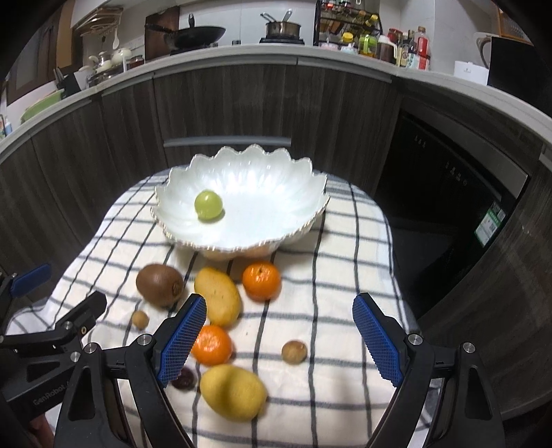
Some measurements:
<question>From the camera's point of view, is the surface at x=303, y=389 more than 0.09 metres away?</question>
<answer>Yes.</answer>
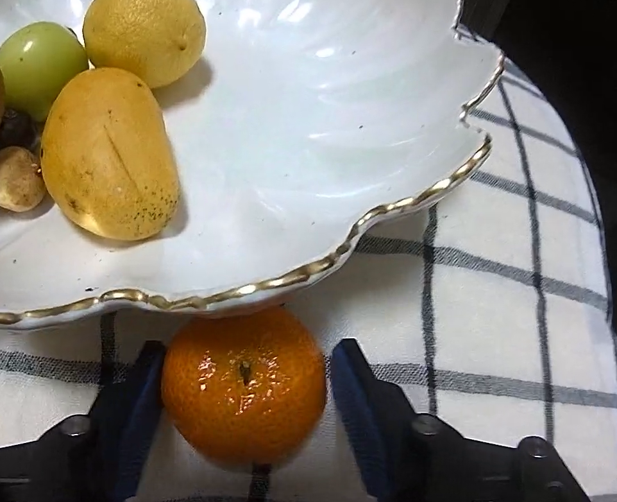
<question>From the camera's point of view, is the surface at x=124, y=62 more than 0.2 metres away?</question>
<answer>No.</answer>
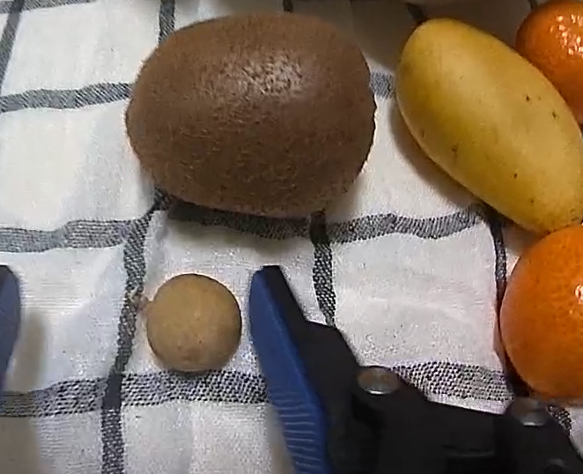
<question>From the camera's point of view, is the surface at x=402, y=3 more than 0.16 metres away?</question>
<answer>Yes.</answer>
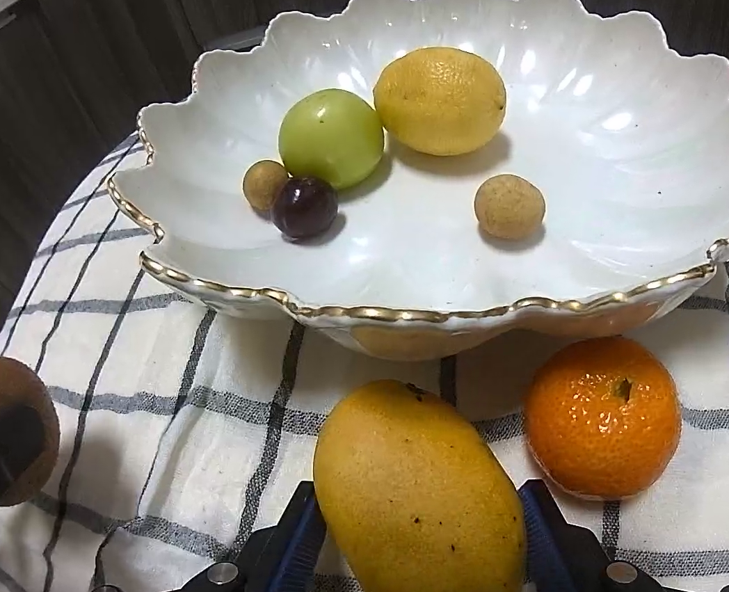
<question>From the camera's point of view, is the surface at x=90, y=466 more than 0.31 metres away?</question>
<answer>No.</answer>
